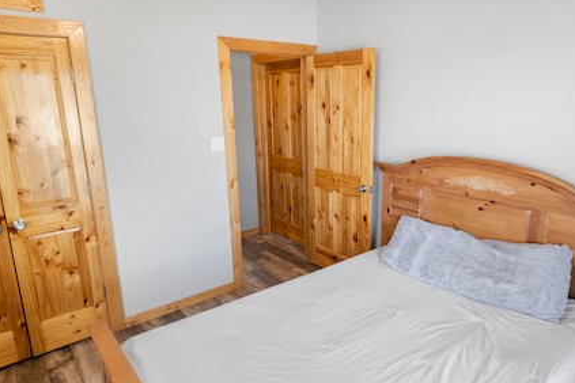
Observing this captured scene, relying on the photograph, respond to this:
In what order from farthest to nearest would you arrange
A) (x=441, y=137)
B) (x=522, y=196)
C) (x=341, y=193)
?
(x=341, y=193)
(x=441, y=137)
(x=522, y=196)

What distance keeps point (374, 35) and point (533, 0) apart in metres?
1.19

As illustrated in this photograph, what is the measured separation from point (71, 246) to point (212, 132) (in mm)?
1262

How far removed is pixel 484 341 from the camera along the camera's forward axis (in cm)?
169

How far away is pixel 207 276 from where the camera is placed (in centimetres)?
331

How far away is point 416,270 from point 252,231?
2927 millimetres

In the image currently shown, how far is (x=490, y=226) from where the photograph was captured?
230 centimetres

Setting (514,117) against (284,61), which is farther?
(284,61)

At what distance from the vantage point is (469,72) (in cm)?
240

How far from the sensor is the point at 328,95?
328 centimetres

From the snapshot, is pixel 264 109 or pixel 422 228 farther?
pixel 264 109

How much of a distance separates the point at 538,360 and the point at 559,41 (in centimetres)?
166

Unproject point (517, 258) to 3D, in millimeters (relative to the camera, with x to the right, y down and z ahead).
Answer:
(1289, 375, 2026)

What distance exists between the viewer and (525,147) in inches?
85.4

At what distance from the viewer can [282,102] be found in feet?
14.2

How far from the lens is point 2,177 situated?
244cm

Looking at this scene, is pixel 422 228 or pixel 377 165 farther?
pixel 377 165

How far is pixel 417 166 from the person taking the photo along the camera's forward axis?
269cm

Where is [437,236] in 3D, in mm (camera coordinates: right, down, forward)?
(975, 292, 2390)

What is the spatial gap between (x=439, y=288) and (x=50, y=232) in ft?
8.16

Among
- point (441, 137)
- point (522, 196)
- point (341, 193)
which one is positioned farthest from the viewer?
point (341, 193)

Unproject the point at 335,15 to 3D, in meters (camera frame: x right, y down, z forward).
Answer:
(0.43, -1.55, 3.31)

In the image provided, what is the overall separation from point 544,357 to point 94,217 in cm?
273
